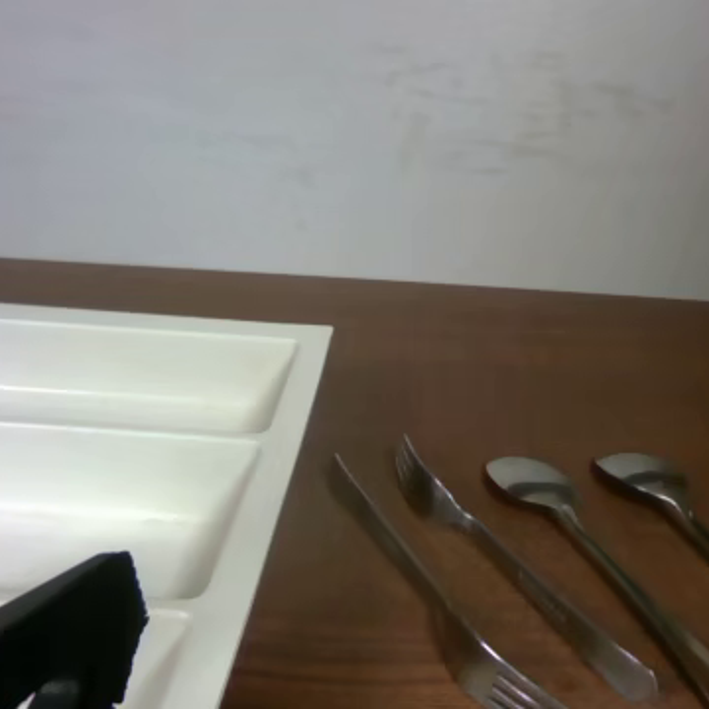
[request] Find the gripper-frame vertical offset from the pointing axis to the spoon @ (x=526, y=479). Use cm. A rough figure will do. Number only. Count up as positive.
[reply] -16
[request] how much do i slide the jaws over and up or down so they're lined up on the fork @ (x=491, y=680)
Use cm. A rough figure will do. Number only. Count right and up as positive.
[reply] [+2, -17]
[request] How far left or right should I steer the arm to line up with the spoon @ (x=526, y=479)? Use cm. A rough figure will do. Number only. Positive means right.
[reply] +5
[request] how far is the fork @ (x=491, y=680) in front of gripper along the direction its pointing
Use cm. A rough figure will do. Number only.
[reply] 11
